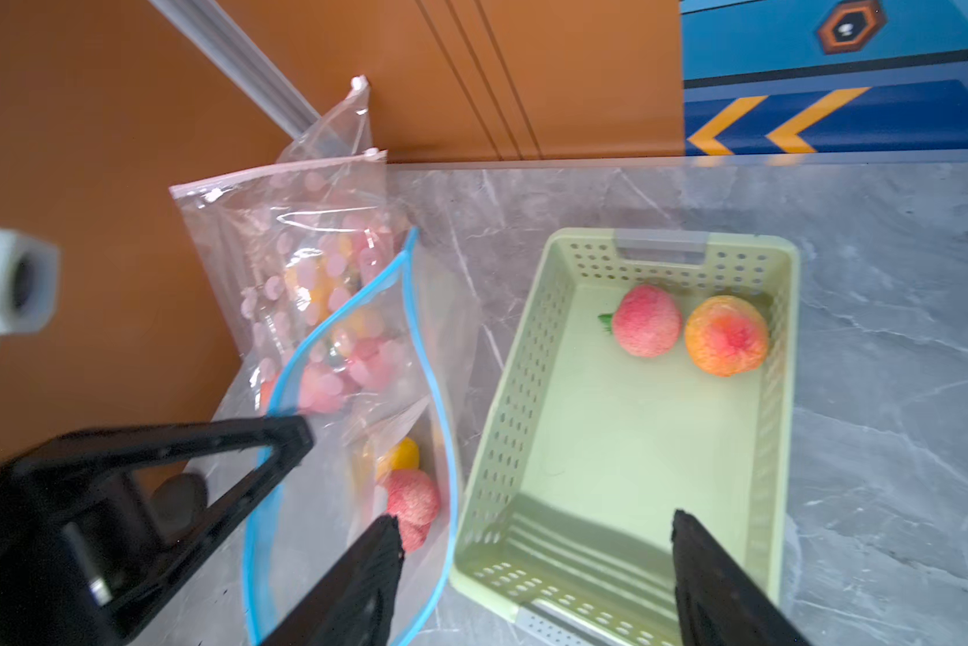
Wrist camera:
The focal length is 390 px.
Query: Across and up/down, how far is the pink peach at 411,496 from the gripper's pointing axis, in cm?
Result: In the end effector's frame, pointing the fingers straight at the pink peach at 411,496 calls for a shift of 11.5 centimeters to the left and 21.2 centimeters down.
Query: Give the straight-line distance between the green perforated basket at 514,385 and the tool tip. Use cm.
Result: Something like 25.3 centimeters.
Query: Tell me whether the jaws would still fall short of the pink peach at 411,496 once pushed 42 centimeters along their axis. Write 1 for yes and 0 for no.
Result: 0
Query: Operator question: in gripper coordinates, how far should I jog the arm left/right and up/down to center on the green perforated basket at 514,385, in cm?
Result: To line the gripper up with the green perforated basket at 514,385 in its own frame, it should move 2.0 centimeters to the left and 12.0 centimeters down.
